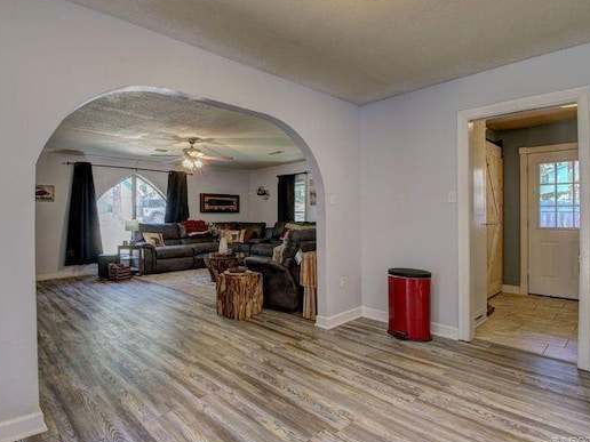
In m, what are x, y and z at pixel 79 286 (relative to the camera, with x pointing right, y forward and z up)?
(-3.74, 5.75, -1.13)

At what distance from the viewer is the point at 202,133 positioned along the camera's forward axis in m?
5.26

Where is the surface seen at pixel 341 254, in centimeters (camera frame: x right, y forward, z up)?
(51, 391, -37)

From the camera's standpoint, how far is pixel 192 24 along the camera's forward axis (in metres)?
2.29

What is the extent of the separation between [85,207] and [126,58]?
17.9 feet

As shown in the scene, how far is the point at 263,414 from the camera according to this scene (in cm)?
211

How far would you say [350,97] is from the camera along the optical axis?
389cm

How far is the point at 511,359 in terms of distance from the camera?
2981 mm

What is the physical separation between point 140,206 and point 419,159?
6.54 metres

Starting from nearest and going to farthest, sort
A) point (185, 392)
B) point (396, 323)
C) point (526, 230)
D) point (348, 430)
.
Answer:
point (348, 430) → point (185, 392) → point (396, 323) → point (526, 230)

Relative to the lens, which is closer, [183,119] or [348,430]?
[348,430]

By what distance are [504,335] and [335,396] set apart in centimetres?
220

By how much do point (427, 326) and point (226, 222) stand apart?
7.04 m

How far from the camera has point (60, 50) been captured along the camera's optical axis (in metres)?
1.95

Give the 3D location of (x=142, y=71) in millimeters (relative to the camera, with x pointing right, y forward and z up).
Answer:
(-1056, 2306, 1033)

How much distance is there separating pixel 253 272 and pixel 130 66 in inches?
108

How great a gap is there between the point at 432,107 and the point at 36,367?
12.8 feet

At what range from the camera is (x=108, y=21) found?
7.08 ft

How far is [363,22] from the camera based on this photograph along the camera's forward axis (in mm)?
2336

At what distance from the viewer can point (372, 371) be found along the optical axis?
2707 millimetres

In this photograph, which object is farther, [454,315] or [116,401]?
[454,315]

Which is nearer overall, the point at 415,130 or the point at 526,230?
the point at 415,130

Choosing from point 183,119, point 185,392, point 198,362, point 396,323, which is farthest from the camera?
point 183,119
